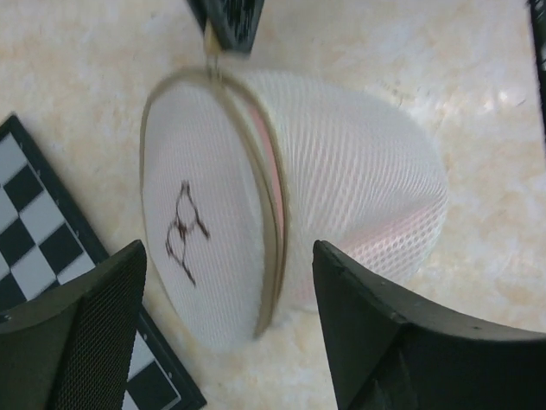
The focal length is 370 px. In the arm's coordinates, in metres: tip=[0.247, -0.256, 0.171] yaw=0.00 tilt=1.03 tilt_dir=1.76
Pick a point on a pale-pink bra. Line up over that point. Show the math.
Pale-pink bra: at (273, 172)
Going straight down, the gripper lands at: (243, 251)
Offset right in the image ≈ 0.016 m
Offset up in the image ≈ 0.032 m
Image right, in the arm's axes = (cos(yaw), sin(yaw)) = (cos(0.00), sin(0.00)) = (1.000, 0.000)
Image up, in the arm's axes = (-sin(yaw), cos(yaw)) = (0.000, 1.000)
Move = offset right × image right + offset up × image up = 0.016 × (1.000, 0.000) + 0.032 × (0.000, 1.000) = (0.016, 0.032) m
Goal = tip + move = (0.247, -0.256) + (0.016, 0.032) = (0.263, -0.224) m
Length of the move = √(0.016² + 0.032²) = 0.036 m
Already lined up (within 0.02 m)? 0.036 ≥ 0.02, so no
